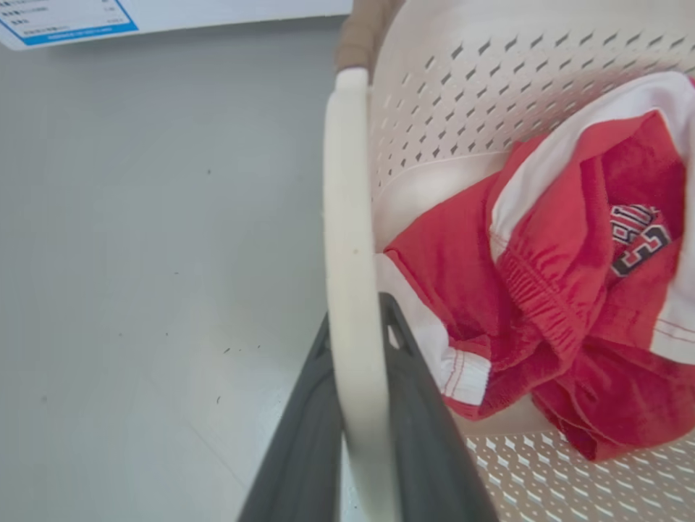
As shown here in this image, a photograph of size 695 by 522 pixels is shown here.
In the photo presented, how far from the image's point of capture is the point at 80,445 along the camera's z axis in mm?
222

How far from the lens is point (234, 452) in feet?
0.731

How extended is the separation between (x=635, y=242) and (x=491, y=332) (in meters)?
0.086

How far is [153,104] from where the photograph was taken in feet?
0.765

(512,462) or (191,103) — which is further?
(191,103)

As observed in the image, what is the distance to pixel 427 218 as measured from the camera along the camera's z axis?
0.646 feet

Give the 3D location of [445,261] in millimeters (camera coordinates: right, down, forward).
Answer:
(52, 0, 187)

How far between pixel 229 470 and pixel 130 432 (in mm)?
65

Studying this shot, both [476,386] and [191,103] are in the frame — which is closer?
[476,386]

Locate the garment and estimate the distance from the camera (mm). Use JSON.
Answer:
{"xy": [559, 290], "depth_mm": 147}

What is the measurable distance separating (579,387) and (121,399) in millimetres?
264

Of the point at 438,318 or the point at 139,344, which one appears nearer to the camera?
the point at 438,318

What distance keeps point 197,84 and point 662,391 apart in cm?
32.4

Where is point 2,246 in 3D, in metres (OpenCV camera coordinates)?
(-0.218, -0.009, 0.226)

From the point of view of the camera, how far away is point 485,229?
187 mm

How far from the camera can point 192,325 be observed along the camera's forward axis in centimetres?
22.7

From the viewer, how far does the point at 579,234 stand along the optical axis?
0.481 feet

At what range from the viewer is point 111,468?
0.725 ft
